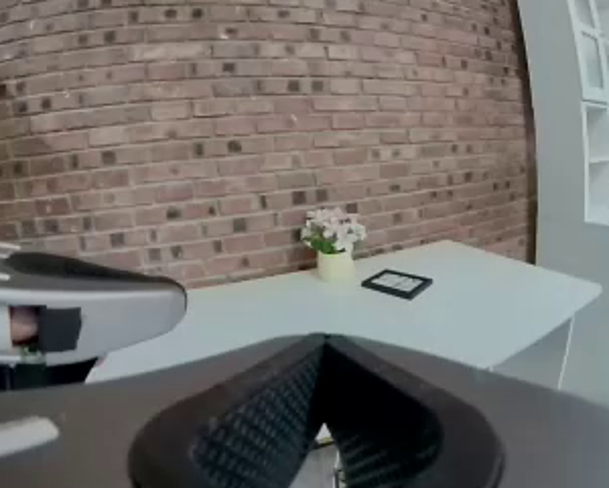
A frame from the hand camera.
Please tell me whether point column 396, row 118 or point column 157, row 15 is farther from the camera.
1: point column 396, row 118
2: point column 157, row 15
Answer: 1: point column 396, row 118
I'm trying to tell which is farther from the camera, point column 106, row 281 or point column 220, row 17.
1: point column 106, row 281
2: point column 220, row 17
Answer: 2: point column 220, row 17
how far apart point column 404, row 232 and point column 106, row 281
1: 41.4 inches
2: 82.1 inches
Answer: 1: 41.4 inches
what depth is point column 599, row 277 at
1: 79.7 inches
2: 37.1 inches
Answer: 2: 37.1 inches
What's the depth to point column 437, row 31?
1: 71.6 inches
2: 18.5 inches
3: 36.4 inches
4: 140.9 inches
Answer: 3: 36.4 inches
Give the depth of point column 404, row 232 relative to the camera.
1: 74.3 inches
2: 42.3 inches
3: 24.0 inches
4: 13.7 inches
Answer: 2: 42.3 inches
